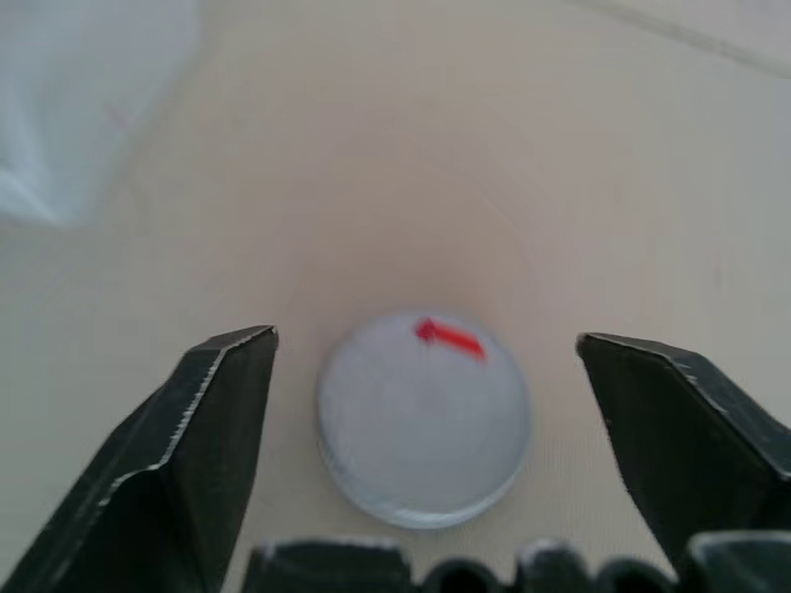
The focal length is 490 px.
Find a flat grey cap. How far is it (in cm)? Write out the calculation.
Pixel: (424, 416)
Edges: (423, 310), (423, 529)
Apparent size = 529 - 310 = 219 px
Physical size ~ 5.3 cm
Distance from the camera = focal length * physical size / apparent size = 490 * 5.3 / 219 = 11.9 cm
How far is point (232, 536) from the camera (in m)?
0.074
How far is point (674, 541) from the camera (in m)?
0.072
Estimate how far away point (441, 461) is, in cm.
11.0
